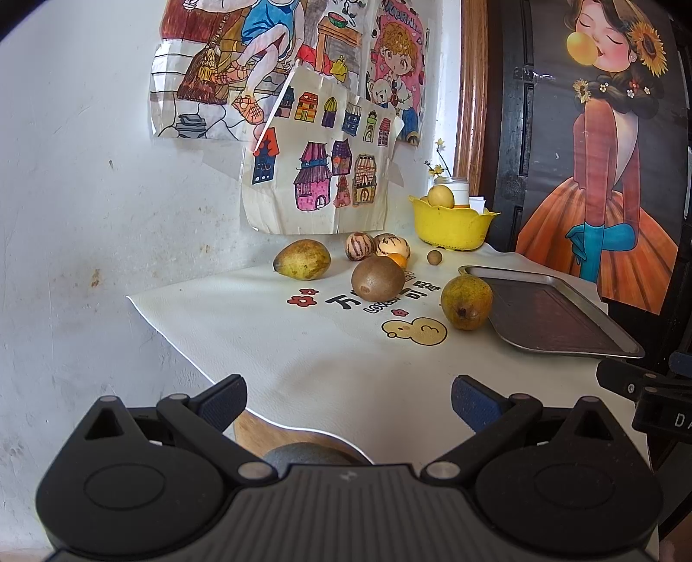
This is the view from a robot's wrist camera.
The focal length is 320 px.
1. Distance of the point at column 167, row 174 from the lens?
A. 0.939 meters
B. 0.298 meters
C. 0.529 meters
B.
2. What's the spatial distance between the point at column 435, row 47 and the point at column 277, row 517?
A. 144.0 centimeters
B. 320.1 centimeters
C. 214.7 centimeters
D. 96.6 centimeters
D.
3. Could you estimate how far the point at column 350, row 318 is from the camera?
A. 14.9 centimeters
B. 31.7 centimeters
B.
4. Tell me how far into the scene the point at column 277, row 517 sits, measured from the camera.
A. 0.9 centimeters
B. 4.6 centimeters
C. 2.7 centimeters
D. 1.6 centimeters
B.
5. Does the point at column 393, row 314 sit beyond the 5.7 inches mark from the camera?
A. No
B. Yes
B.
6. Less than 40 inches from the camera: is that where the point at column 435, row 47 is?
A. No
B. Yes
B.
